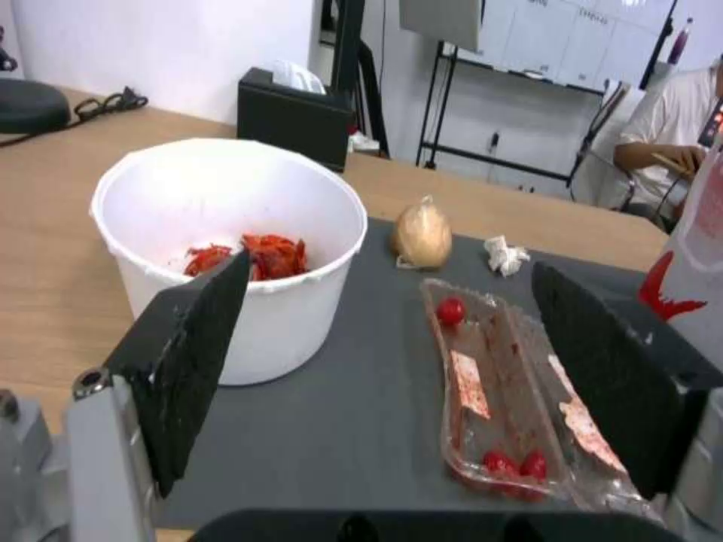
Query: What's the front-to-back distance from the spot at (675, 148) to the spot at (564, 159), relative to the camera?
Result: 163.7 centimetres
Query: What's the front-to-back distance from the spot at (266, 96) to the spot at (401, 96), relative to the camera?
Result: 237.3 centimetres
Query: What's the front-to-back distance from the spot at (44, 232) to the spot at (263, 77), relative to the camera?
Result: 28.2 centimetres
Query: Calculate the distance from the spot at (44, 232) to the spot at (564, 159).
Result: 365.4 centimetres
